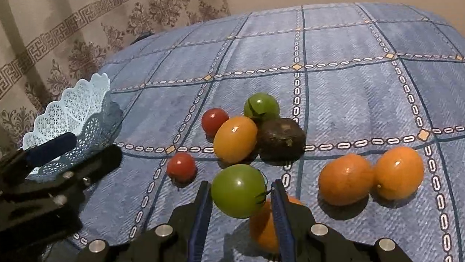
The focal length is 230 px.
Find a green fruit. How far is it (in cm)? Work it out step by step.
Position in the image: (261, 107)
Edge pixels: (244, 106), (279, 106)
Size in pixels = 279 - 244 = 35 px
True size ≈ 3.3 cm
Distance = focal length · true size / size in pixels = 230 · 3.3 / 35 = 21.7 cm
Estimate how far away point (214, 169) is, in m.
0.21
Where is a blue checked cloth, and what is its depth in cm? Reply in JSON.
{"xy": [370, 78], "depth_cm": 22.8}
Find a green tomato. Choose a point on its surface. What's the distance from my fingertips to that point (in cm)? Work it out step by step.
Where the fingertips would meet: pixel (243, 191), depth ≈ 12.9 cm
Green tomato: pixel (238, 189), depth ≈ 10.7 cm
Forward = object depth - fingertip depth = 10.7 - 12.9 = -2.2 cm
Right of the fingertips ≈ -0.3 cm
Down from the fingertips ≈ -0.7 cm
Total distance = √(forward² + right² + down²) = √((-2.2)² + (-0.3)² + (-0.7)²) = 2.3 cm
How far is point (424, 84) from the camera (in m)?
0.19
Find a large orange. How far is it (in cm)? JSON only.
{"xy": [263, 233], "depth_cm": 12.6}
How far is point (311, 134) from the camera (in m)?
0.20
